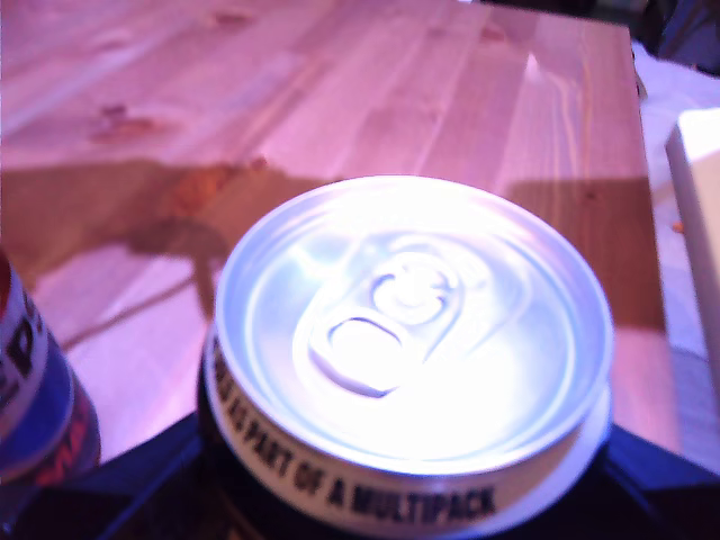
Q: The spot at pixel x=141, y=18 — depth?
A: 43.6 cm.
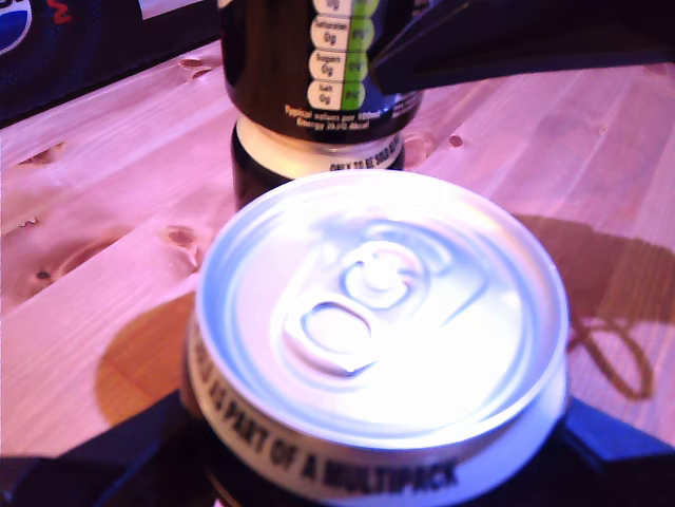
Q: The spot at pixel x=628, y=239 — depth?
A: 31.0 cm.
